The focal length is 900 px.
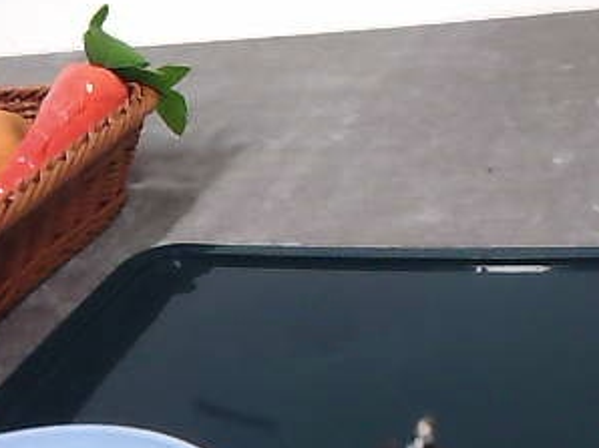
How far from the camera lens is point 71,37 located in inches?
34.71

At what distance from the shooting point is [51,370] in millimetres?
401

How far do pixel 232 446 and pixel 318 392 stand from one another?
0.129 feet

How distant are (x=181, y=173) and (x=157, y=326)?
17.9 centimetres

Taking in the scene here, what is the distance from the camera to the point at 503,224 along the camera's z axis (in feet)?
1.440

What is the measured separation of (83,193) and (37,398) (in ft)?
0.446

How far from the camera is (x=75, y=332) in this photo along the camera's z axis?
426mm

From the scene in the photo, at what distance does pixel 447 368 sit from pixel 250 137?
0.305 m

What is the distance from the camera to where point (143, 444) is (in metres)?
0.309

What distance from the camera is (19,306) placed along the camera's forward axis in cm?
46.7

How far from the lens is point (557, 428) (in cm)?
29.9

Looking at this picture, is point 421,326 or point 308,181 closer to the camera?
point 421,326

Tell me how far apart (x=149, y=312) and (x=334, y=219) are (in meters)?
0.111

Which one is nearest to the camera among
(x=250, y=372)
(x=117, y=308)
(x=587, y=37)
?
(x=250, y=372)

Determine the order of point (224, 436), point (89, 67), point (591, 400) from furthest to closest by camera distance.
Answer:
point (89, 67)
point (224, 436)
point (591, 400)

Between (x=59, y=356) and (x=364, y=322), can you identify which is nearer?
(x=364, y=322)

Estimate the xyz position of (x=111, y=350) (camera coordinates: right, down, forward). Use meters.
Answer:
(-0.082, 0.056, 0.408)

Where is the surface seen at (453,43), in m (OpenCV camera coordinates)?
(0.118, -0.139, 0.698)

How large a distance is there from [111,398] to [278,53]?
1.467 feet

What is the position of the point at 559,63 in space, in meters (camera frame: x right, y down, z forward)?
(0.177, -0.110, 0.613)

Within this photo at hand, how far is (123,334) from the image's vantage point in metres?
0.418

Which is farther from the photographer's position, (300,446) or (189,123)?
(189,123)

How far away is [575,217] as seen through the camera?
429 millimetres
